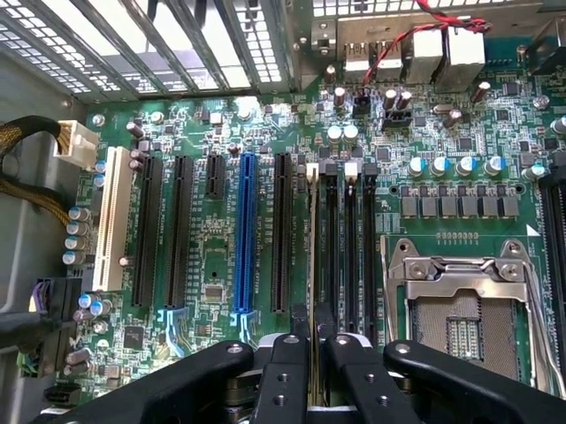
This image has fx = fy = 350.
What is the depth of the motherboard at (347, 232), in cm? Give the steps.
True size ~ 26.8 cm
Edge pixels: (73, 238), (544, 228)
Size in pixels = sqrt((544 - 73)**2 + (238 - 228)**2) = 471 px
Depth = focal length * true size / size in pixels = 350 * 26.8 / 471 = 19.9 cm
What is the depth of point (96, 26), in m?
0.163
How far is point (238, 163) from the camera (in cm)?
21.3
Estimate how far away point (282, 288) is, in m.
0.189
